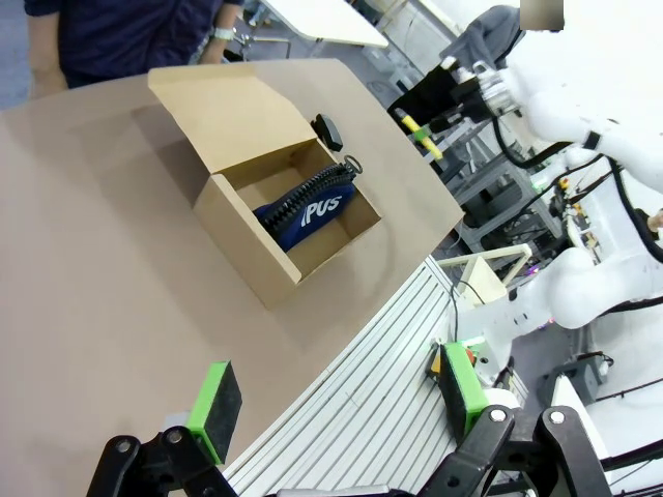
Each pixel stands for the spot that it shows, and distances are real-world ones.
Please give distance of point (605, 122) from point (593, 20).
346.9 cm
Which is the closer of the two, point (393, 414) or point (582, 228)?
point (393, 414)
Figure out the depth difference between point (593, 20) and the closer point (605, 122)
195.5 cm
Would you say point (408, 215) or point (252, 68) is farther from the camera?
point (408, 215)
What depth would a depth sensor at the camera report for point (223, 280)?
50.2 cm
